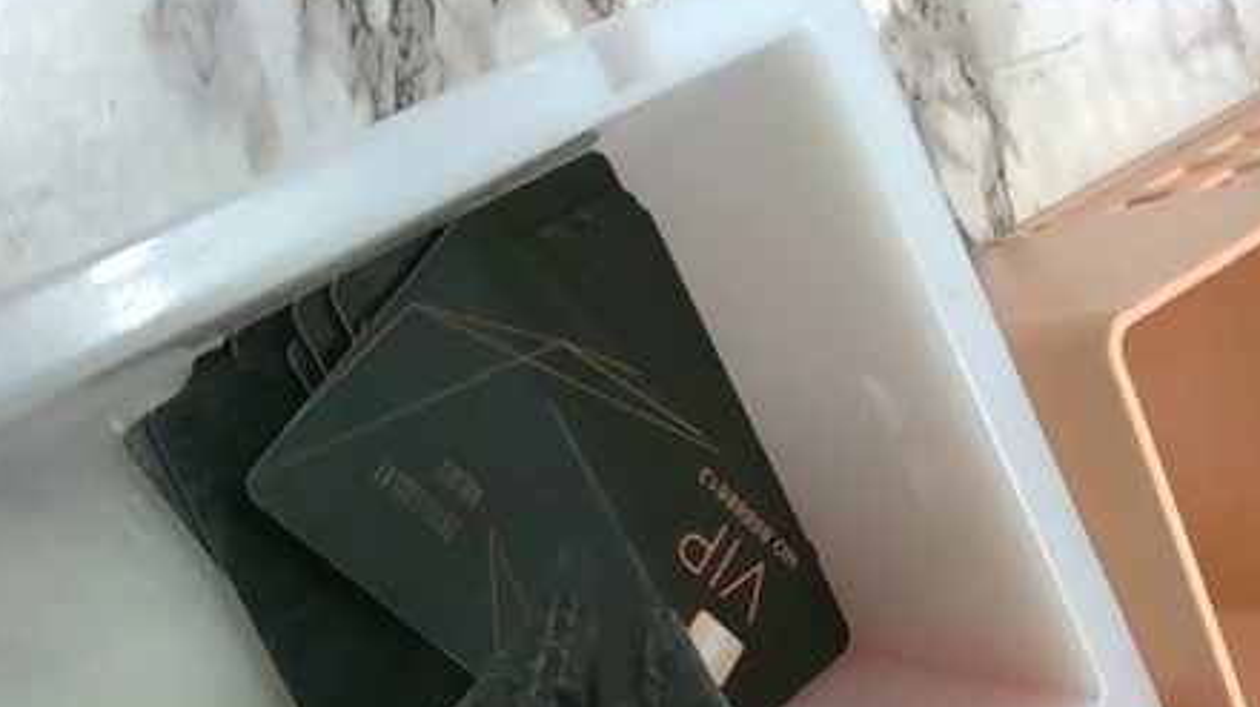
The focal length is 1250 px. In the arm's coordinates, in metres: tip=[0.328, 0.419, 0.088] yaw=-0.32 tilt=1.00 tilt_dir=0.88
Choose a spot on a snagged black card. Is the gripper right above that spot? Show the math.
Snagged black card: pixel (496, 453)
Spot straight below the gripper: (434, 600)
Error right in the picture ≈ 0.002 m
Error up in the picture ≈ 0.024 m
Picture right, in the arm's axes = (cos(yaw), sin(yaw)) = (cos(-0.32), sin(-0.32)) = (0.949, -0.315)
Picture up, in the arm's axes = (-sin(yaw), cos(yaw)) = (0.315, 0.949)
Move = error right × picture right + error up × picture up = 0.002 × (0.949, -0.315) + 0.024 × (0.315, 0.949) = (0.009, 0.022) m
New position = tip + move = (0.328, 0.419) + (0.009, 0.022) = (0.337, 0.441) m
Distance to move = √(0.009² + 0.022²) = 0.024 m
Lined up (within 0.02 m)? 0.024 ≥ 0.02, so no
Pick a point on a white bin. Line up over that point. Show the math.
White bin: pixel (811, 153)
Spot straight below the gripper: (434, 600)
Error right in the picture ≈ 0.028 m
Error up in the picture ≈ 0.061 m
Picture right, in the arm's axes = (cos(yaw), sin(yaw)) = (cos(-0.32), sin(-0.32)) = (0.949, -0.315)
Picture up, in the arm's axes = (-sin(yaw), cos(yaw)) = (0.315, 0.949)
Move = error right × picture right + error up × picture up = 0.028 × (0.949, -0.315) + 0.061 × (0.315, 0.949) = (0.046, 0.049) m
New position = tip + move = (0.328, 0.419) + (0.046, 0.049) = (0.374, 0.468) m
Distance to move = √(0.046² + 0.049²) = 0.067 m
Lined up before the move (within 0.02 m)? 0.067 ≥ 0.02, so no
